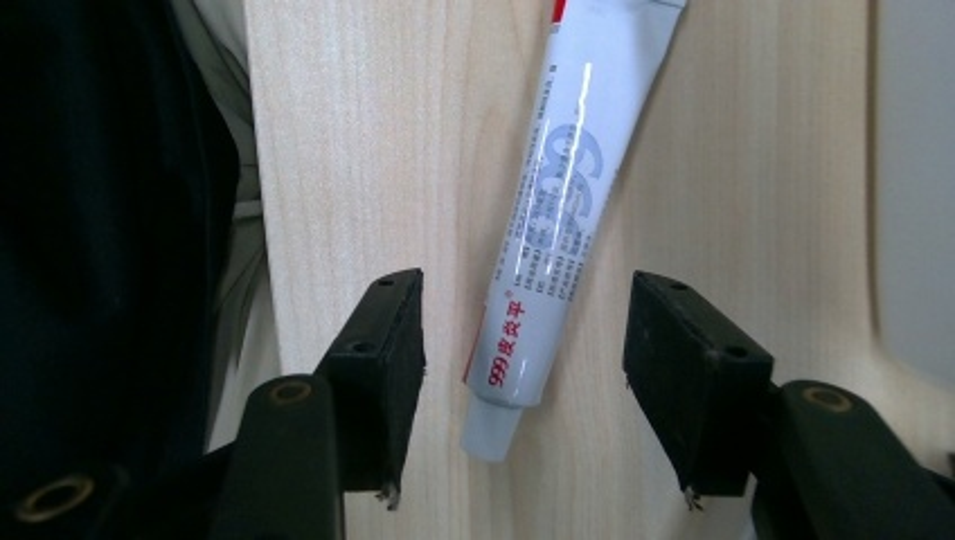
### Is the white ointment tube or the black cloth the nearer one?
white ointment tube

